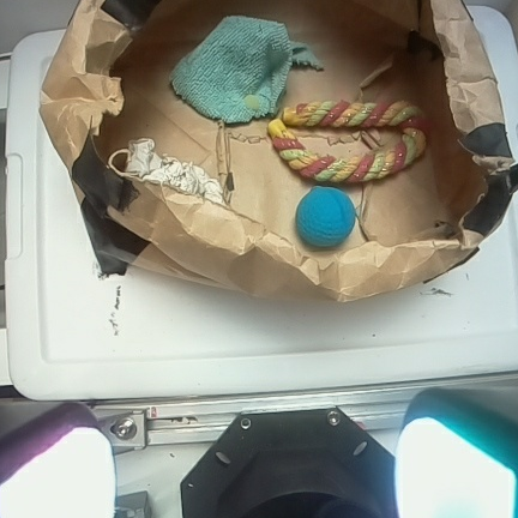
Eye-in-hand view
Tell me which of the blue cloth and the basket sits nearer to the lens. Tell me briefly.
The basket is nearer the lens.

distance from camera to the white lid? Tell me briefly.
It's 28.1 cm away.

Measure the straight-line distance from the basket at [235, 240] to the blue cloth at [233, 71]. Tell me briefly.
My estimate is 16.3 cm.

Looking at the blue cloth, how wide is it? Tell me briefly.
I'd put it at 8.2 cm.

